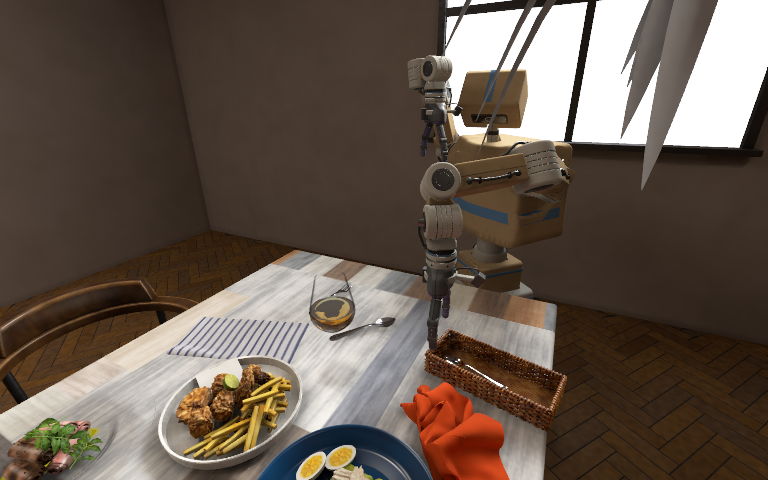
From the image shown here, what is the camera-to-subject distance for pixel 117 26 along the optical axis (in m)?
2.711

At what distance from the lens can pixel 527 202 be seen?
3.501ft

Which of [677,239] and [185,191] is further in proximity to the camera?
[185,191]

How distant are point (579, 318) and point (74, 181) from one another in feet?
11.862

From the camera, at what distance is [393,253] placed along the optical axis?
2815 millimetres

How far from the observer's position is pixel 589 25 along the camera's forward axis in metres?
1.770

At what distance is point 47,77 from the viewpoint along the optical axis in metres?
2.398

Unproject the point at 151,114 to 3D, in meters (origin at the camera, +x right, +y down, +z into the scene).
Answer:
(-1.974, -1.066, 3.029)

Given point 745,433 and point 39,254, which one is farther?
point 39,254

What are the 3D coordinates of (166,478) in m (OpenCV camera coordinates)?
(-0.333, 0.365, 0.546)

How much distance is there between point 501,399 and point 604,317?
193.0cm

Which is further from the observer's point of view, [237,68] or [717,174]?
[237,68]

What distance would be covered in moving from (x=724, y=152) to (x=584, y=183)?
1.939 ft

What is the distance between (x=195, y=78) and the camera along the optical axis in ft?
10.210

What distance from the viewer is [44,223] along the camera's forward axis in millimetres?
2504

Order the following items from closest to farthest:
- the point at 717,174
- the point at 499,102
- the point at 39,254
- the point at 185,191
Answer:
the point at 499,102
the point at 717,174
the point at 39,254
the point at 185,191

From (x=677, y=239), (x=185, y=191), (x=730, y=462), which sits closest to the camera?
(x=730, y=462)

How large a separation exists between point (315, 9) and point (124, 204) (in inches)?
85.52

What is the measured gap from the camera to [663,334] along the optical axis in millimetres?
2031

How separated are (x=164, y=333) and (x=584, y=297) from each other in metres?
2.300

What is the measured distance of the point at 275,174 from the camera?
10.104 ft

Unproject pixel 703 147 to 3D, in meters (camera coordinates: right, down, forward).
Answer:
(1.545, -0.447, 1.724)

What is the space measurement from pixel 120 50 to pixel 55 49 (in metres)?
0.426
